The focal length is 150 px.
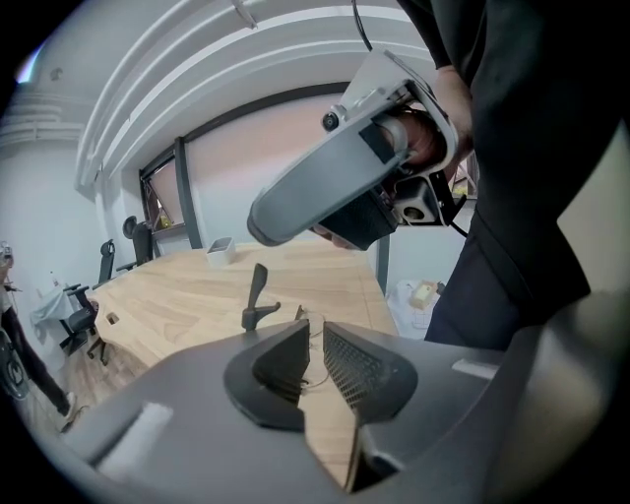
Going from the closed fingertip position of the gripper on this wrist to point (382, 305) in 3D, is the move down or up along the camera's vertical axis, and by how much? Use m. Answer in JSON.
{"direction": "down", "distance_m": 0.049}

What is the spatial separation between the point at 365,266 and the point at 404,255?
0.854m

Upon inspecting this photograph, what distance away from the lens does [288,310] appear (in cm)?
27.1

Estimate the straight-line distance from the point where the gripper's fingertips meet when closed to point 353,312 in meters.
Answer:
0.161

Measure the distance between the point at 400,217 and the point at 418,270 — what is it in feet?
4.056

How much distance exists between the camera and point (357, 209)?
129mm

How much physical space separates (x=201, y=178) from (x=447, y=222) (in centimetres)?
174.1

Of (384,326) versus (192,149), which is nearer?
(384,326)

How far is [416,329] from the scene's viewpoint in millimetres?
848

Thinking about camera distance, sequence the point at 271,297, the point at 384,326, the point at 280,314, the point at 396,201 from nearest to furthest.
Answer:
the point at 396,201
the point at 384,326
the point at 280,314
the point at 271,297

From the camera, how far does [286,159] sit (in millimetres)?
1010

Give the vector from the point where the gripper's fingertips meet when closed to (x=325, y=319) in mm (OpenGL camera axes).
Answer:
(11, -65, -130)

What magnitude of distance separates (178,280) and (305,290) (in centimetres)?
50.3

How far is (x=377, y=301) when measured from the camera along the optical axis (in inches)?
10.40

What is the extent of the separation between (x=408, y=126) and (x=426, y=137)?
0.082 feet

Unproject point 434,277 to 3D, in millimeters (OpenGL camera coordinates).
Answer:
(1037, -231, -1066)

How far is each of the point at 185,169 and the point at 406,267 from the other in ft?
7.338

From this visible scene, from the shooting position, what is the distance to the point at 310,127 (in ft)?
2.967

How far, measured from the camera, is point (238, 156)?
3.422ft

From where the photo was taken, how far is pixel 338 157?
7.3 cm

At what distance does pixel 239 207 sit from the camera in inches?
46.87

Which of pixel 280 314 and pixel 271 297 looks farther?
pixel 271 297

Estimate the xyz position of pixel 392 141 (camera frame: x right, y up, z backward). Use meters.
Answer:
(0.056, 0.078, -0.085)

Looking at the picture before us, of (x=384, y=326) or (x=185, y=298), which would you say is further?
(x=185, y=298)

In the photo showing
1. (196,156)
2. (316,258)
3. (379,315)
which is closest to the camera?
(379,315)

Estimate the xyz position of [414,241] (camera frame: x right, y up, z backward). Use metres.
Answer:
(0.769, 0.067, -1.009)

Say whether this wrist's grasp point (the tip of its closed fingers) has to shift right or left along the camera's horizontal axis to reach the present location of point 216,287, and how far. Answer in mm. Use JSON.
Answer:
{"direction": "left", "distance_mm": 289}
